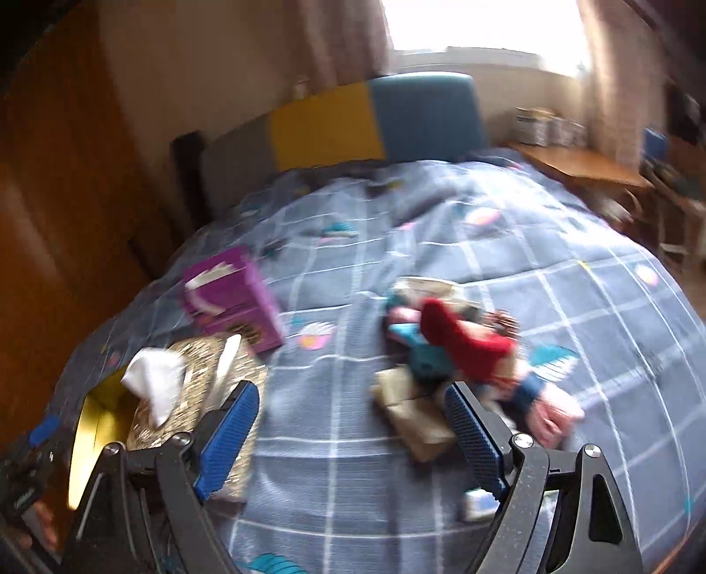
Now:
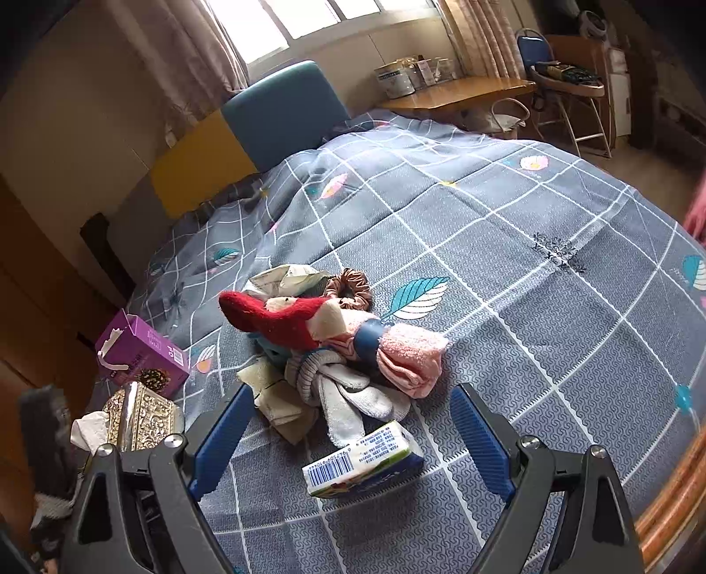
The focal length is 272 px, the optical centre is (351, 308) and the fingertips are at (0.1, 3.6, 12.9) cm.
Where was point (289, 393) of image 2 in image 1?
[434, 413]
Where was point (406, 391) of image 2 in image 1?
[542, 441]
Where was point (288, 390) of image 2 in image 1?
[433, 410]
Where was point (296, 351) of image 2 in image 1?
[465, 378]
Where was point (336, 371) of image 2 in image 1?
[496, 408]
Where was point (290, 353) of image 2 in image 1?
[450, 375]
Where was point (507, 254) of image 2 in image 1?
[617, 350]
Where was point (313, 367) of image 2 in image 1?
[483, 399]
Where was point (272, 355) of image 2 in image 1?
[421, 367]
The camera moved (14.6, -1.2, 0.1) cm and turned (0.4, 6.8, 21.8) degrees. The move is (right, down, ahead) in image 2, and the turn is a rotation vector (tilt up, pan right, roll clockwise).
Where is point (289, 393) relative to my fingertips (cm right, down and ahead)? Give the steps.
In image 1: (434, 413)
Lens distortion: too large to triangulate
Estimated depth: about 24.7 cm
Right of the camera: about -5.9 cm
Down from the camera: about 8.1 cm
Offset = (right, down, depth) - fingertips = (-5.9, 8.1, 24.7) - (0.1, 3.6, 12.9) = (-6.0, 4.5, 11.8) cm
Between the fingers? no
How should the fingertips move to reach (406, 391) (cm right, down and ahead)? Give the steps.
In image 1: (542, 441)
Lens distortion: too large to triangulate
Estimated depth: about 20.8 cm
Right of the camera: about 4.4 cm
Down from the camera: about 6.6 cm
Offset = (right, down, depth) - fingertips = (4.4, 6.6, 20.8) - (0.1, 3.6, 12.9) = (4.3, 3.0, 7.9) cm
Between the fingers? no
